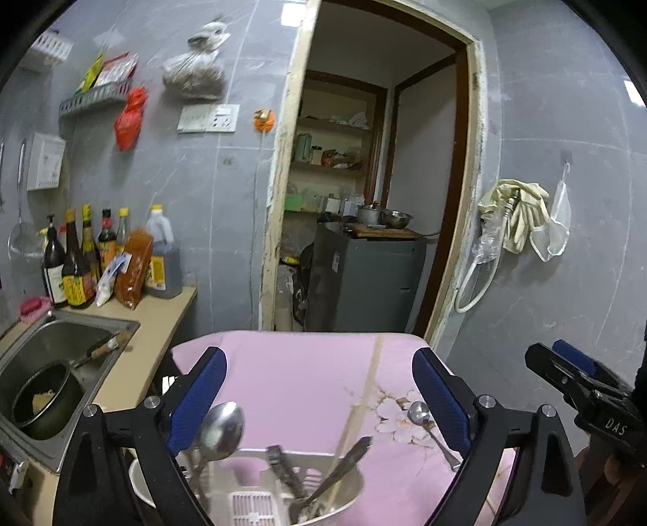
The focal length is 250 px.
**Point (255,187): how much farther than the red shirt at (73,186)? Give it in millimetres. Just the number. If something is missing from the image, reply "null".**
null

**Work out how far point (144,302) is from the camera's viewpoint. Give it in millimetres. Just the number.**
559

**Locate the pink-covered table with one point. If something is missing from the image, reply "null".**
(303,372)

